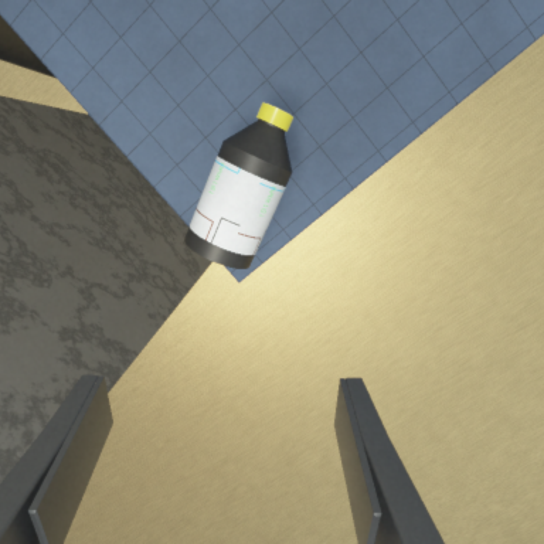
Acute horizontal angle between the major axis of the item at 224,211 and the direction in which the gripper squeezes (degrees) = 67 deg
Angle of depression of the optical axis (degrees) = 74 deg
